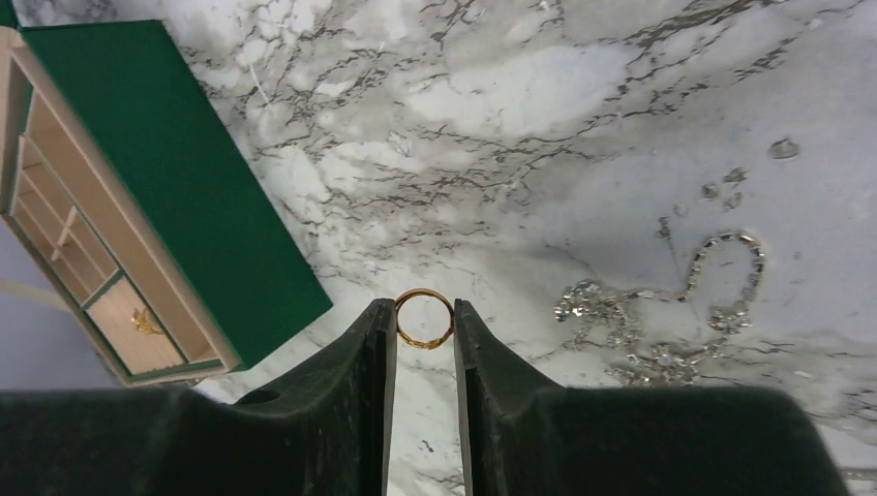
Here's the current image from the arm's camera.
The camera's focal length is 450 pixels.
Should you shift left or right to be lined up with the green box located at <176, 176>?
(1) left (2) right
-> (1)
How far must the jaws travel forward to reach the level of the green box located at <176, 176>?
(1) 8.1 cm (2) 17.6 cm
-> (1)
